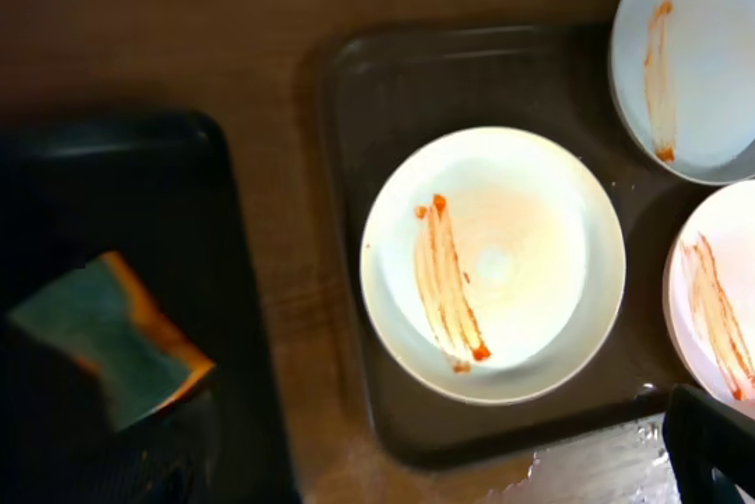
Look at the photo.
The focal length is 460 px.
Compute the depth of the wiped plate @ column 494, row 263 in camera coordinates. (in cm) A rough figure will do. about 33 centimetres
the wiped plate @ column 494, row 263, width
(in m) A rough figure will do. about 0.19 metres
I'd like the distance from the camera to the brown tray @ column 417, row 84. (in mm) about 323 millimetres
